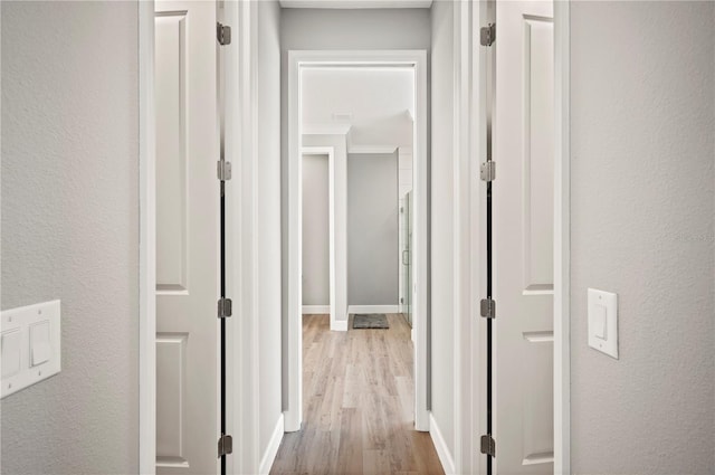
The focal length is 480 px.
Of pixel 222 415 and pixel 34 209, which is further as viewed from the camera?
pixel 222 415

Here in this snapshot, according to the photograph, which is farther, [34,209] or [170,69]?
[170,69]

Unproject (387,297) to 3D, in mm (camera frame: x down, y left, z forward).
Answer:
(986, -484, 7812)

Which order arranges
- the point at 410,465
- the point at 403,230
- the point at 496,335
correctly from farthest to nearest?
1. the point at 403,230
2. the point at 410,465
3. the point at 496,335

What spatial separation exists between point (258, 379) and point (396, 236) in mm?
5746

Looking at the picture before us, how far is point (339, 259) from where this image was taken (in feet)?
21.4

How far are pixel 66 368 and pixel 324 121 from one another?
216 inches

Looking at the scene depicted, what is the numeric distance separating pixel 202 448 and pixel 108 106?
164 cm

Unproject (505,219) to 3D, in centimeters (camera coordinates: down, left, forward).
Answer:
(-8, -63, 203)

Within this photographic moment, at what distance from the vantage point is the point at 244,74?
2035 mm

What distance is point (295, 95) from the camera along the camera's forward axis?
9.98 feet

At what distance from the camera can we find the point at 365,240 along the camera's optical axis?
25.4ft

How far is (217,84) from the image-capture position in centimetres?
200

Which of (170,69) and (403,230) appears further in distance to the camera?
(403,230)

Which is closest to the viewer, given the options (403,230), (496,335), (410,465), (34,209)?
(34,209)

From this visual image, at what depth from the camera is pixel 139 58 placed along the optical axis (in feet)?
3.33

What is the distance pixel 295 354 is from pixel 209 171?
4.79 feet

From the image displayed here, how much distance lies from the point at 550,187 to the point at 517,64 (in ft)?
1.80

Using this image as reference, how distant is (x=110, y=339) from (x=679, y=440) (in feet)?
3.30

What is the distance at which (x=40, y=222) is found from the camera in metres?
0.73

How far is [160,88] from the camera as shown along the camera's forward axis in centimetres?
205

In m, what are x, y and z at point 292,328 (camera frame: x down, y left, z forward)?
(0.57, 0.41, 3.02)

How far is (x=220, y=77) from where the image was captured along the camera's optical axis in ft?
6.61
